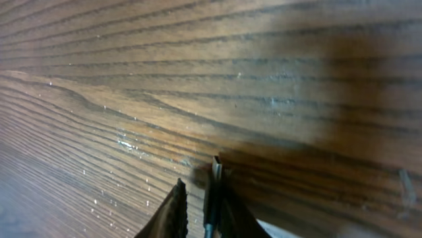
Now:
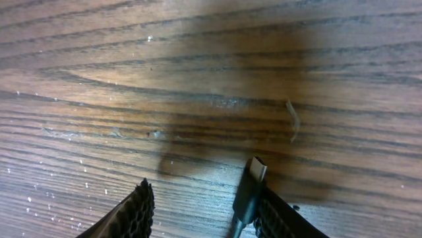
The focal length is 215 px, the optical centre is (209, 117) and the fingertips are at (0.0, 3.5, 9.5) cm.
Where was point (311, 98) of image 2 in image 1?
out of view
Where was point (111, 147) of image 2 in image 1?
[178, 173]
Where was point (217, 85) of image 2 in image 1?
[308, 134]
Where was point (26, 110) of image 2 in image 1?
[108, 123]
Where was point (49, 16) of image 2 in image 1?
[144, 44]
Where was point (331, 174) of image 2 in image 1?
out of view
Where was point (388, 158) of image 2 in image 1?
out of view
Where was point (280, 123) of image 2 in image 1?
[385, 193]
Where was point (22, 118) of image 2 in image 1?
[103, 129]
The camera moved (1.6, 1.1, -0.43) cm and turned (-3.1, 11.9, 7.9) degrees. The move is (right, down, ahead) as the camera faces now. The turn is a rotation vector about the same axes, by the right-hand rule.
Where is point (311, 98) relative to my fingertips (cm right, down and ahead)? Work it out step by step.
Same point in image 1: out of view, so can't triangulate
Estimated depth ≈ 7.9 cm
Right of the camera = (x - centre x) · depth / focal length = (311 - 209) · 7.9 / 215 = 3.7 cm
Down from the camera = (y - centre y) · depth / focal length = (98 - 117) · 7.9 / 215 = -0.7 cm
From the fingertips = (right, down, depth) - fingertips = (3.7, -0.7, 7.9) - (0.0, 3.5, 9.5) = (3.7, -4.2, -1.6) cm
Between the fingers? no
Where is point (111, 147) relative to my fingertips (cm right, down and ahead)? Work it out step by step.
Same point in image 1: (178, 173)
Lens distortion: small
Without the rotation = (178, 173) rotated by (3.1, -11.9, -7.9) degrees = (139, 170)
Disparity in x = 139 - 111 = 28 px
Pixels from centre = 139 - 209 = -70 px
Depth = (focal length · move right - pixels from centre · move ahead) / disparity = (215 · 1.6 - (-70) · (-0.43)) / 28 = (344 - 30.1) / 28 = 313.9 / 28 = 11.2 cm
Right of the camera = (x - centre x) · depth / focal length = (111 - 209) · 11.2 / 215 = -5.1 cm
Down from the camera = (y - centre y) · depth / focal length = (147 - 117) · 11.2 / 215 = 1.6 cm
From the fingertips = (right, down, depth) - fingertips = (-5.1, 1.6, 11.2) - (0.0, 3.5, 9.5) = (-5.1, -1.9, 1.7) cm
Between the fingers? no
